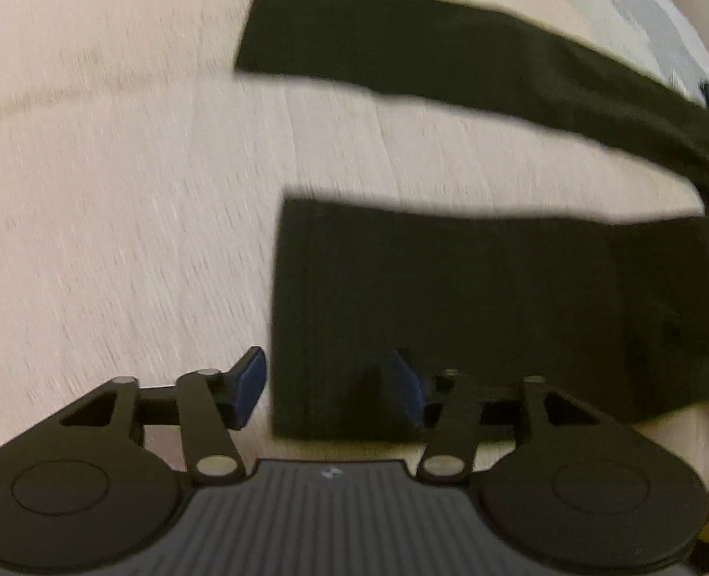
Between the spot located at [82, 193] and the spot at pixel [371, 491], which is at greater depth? the spot located at [82, 193]
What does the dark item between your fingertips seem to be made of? It seems to be made of fabric.
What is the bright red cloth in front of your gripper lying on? The cloth in front of my gripper is actually very dark, almost black, and it's lying on a pale surface.
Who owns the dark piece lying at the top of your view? I can't tell from the photo who owns it.
